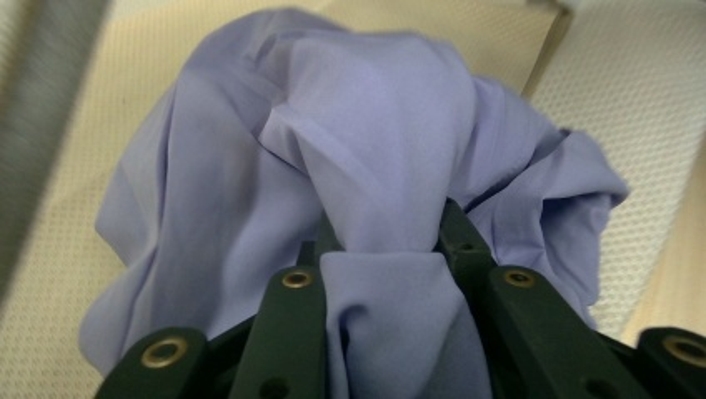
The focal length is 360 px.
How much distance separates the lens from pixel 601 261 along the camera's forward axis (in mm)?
154

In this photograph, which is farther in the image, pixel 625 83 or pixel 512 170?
pixel 625 83

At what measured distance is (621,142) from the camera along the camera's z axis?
0.17m

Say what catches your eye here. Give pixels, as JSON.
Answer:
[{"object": "cloth", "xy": [375, 125]}]

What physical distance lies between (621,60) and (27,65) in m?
0.33

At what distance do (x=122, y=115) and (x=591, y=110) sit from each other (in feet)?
0.81

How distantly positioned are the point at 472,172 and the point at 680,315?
0.13m

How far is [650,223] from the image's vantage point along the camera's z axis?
15.8cm

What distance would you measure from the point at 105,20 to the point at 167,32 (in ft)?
0.13

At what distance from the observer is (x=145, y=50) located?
0.22 meters

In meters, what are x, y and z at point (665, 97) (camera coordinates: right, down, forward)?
(0.155, -0.050, 0.176)

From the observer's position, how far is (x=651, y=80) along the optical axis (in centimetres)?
18.1

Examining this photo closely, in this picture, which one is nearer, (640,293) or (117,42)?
(640,293)

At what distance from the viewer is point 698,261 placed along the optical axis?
0.17m

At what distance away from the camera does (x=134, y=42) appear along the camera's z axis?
219 mm

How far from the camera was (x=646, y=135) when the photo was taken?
17.3 cm

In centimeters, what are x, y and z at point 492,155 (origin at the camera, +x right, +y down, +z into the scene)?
(4.5, -1.4, 11.5)

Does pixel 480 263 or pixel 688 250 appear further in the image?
pixel 688 250
